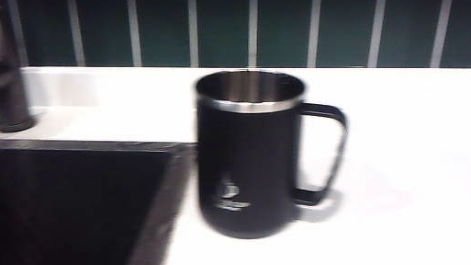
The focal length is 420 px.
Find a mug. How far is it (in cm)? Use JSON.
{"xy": [252, 110], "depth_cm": 27.1}
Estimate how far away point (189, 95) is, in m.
0.558
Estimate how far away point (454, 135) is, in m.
0.480
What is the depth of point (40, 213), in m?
0.479
